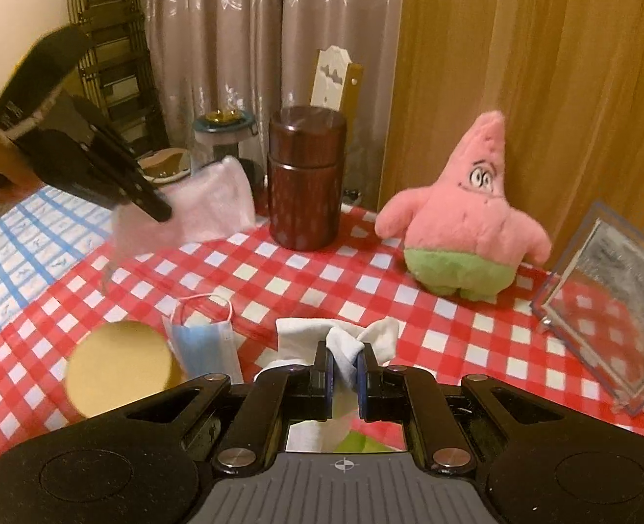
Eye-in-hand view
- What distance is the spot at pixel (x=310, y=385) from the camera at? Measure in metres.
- 0.099 metres
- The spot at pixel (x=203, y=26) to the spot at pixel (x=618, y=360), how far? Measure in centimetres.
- 200.1 centimetres
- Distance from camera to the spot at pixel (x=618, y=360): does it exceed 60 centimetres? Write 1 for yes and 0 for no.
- 0
